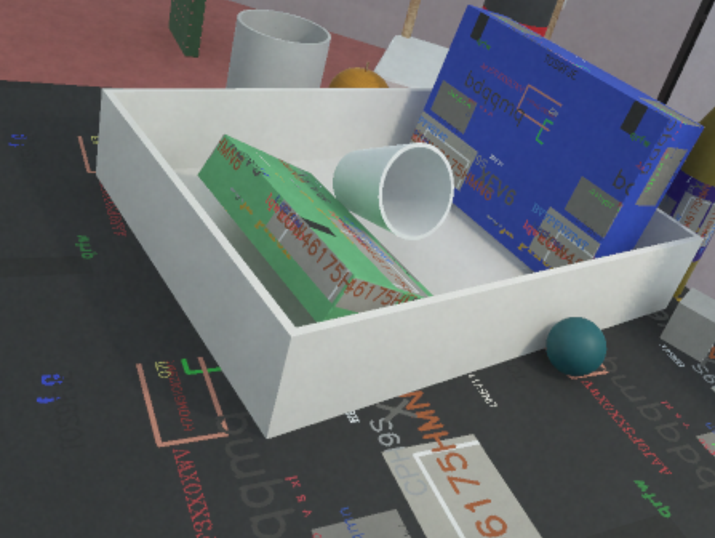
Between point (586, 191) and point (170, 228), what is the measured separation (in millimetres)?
320

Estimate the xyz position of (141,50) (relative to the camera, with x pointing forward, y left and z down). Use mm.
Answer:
(2775, 791, -803)

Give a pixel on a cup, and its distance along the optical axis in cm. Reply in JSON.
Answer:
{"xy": [405, 188], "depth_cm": 60.2}

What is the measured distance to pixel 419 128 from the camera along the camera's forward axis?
0.734 metres

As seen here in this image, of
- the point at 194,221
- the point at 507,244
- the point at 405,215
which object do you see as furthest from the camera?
the point at 507,244

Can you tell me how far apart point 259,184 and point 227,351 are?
0.405 ft

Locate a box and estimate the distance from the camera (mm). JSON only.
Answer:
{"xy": [549, 144], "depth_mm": 615}

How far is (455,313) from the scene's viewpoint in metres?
0.465

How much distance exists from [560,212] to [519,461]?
23.2cm

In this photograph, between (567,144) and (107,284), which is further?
(567,144)

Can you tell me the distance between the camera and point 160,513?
380 mm

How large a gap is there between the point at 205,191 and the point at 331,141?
0.150 metres

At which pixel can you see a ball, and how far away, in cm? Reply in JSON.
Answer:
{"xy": [576, 346], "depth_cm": 51.7}

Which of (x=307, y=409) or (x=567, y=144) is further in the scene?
(x=567, y=144)

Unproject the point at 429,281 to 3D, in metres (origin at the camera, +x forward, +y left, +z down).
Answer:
(0.598, -0.058, 0.009)

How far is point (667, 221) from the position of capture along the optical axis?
24.98 inches

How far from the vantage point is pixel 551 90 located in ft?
2.007

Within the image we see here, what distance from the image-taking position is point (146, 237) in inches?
21.42

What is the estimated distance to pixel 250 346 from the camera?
17.01 inches

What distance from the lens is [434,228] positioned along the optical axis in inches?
22.29
